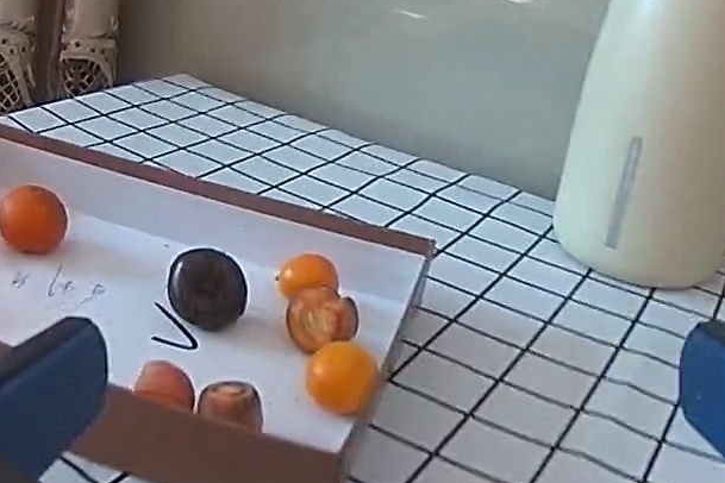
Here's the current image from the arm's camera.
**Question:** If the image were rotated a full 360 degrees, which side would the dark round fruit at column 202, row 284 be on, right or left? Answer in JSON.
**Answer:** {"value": "left"}

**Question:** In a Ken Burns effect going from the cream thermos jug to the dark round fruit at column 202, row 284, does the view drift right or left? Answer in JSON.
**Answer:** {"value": "left"}

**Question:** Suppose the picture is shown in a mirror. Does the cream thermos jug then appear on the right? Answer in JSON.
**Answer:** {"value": "no"}

